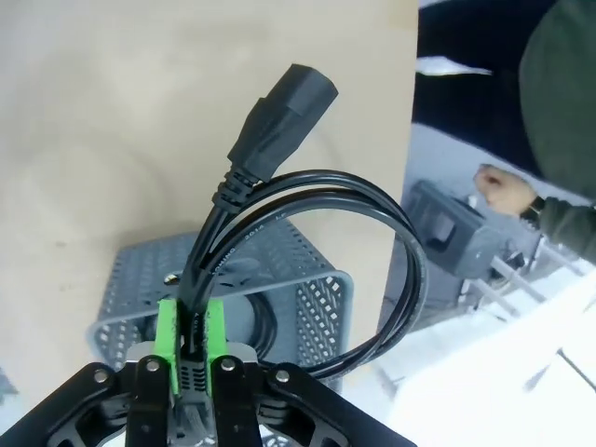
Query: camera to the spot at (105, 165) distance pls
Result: 33.0 cm
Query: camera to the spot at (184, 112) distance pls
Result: 30.6 cm
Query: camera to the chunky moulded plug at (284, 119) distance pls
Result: 10.9 cm
